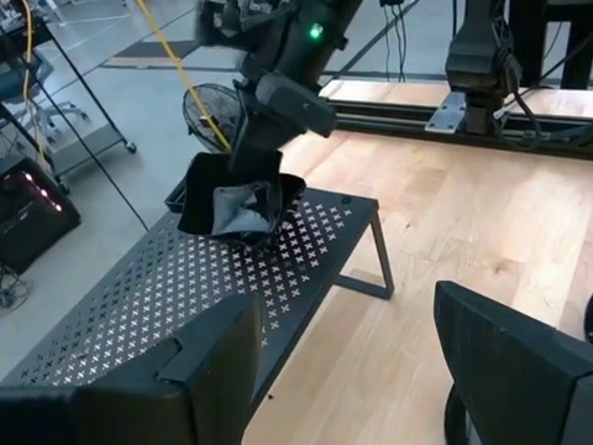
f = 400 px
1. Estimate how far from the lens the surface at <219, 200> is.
I'd say 38 centimeters.
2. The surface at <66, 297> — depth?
The camera is 204 centimeters from the surface at <66, 297>.
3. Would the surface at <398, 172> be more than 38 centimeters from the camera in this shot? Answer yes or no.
Yes.
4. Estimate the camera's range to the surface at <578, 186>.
Roughly 53 centimeters.
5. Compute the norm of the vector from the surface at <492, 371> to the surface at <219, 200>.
32 centimeters
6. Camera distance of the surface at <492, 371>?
Estimated at 8 centimeters.
